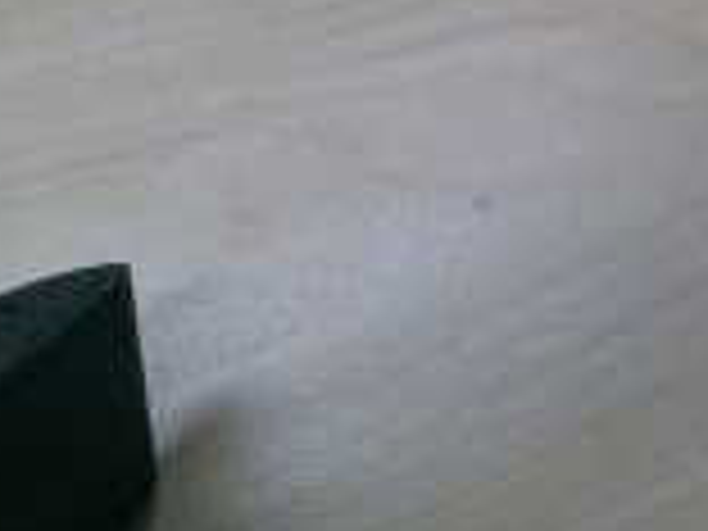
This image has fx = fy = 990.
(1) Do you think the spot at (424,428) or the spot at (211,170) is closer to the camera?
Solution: The spot at (424,428).
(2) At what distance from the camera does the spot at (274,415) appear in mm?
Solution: 137 mm.
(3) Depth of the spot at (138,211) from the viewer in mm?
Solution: 154 mm.
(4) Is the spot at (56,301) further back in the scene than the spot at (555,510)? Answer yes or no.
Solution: No.
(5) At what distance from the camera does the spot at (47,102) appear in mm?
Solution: 164 mm.
